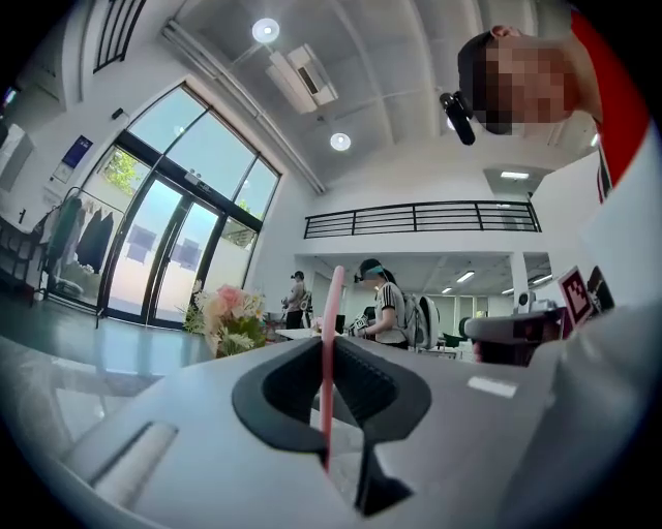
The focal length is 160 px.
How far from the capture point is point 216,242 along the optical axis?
2691 mm

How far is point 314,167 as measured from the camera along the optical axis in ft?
16.599

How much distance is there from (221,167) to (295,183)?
2.200 metres

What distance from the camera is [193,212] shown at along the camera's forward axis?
7.445 feet

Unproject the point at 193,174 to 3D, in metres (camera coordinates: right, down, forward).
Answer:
(-2.509, -1.629, 2.107)

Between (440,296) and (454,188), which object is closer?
(454,188)

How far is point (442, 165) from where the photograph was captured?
345.9 centimetres

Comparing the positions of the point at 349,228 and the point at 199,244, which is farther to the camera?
the point at 349,228

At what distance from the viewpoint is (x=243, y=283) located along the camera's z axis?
3.367 m

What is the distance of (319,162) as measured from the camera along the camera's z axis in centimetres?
512.8

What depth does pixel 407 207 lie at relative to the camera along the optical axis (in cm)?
355.5

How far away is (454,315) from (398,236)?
637.0 cm

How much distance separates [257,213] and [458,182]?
209.38 inches

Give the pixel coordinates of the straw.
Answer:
[332, 305]

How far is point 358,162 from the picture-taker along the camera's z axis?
475.4 cm

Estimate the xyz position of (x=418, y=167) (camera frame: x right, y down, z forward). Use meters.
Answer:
(2.556, -2.732, 3.763)

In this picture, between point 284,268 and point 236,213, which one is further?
point 284,268

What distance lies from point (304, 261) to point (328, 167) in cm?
361.2
